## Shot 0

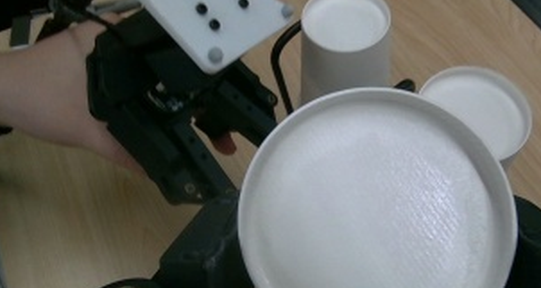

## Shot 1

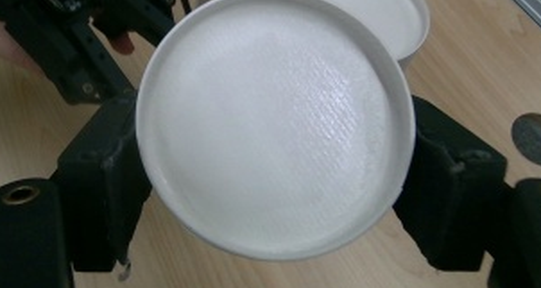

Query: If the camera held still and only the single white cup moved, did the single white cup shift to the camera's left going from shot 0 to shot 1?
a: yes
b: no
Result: a
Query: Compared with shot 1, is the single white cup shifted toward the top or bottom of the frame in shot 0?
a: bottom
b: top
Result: a
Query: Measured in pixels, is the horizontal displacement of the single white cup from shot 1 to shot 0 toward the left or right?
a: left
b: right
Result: b
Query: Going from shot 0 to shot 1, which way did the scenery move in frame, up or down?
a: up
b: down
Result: a
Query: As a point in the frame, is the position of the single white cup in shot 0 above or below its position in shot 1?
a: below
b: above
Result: a
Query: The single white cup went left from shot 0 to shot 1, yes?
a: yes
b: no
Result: a
